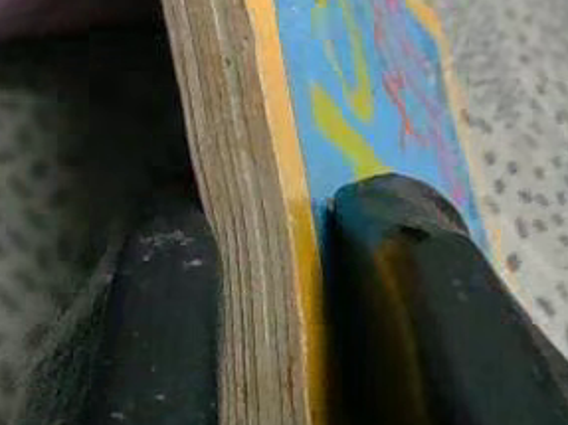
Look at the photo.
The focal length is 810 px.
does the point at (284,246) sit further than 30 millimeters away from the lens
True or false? true
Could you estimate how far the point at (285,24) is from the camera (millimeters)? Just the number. 100
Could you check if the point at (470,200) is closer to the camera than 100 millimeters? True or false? false
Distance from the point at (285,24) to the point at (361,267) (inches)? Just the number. 1.4
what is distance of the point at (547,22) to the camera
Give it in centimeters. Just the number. 31.6
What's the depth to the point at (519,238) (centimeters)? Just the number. 21.5
